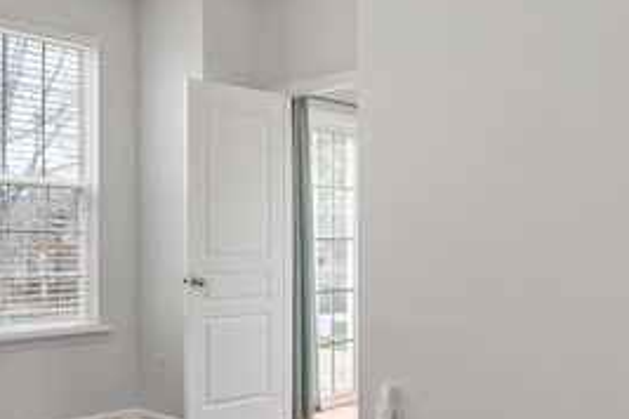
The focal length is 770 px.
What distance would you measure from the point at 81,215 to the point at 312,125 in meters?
1.76

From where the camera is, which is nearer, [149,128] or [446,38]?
[446,38]

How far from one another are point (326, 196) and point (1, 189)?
243cm

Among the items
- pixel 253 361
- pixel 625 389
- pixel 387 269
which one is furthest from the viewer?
pixel 253 361

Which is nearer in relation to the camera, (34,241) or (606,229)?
(606,229)

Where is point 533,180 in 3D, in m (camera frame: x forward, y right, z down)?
(3.39, 0.85, -0.11)

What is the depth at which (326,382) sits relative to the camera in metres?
5.67

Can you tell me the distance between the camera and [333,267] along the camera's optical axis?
5806 mm

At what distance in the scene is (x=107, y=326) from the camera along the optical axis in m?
4.60

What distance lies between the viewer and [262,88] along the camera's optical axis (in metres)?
4.99

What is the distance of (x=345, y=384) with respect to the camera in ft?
19.3

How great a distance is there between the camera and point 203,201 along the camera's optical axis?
170 inches

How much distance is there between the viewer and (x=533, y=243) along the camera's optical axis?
337cm

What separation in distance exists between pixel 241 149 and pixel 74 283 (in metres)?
1.30

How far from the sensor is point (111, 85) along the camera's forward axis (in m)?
4.72

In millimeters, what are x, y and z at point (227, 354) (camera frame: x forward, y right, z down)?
(4408, -507, 840)

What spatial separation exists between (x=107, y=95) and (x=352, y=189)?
6.88ft

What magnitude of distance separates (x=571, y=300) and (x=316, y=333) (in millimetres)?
2209

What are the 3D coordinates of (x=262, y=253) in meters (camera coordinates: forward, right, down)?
(4.69, -0.33, 0.27)

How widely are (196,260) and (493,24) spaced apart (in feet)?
6.18

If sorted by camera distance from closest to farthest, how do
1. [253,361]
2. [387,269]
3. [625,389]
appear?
[625,389], [387,269], [253,361]

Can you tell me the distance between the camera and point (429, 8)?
372 centimetres

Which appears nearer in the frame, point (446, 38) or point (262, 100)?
point (446, 38)
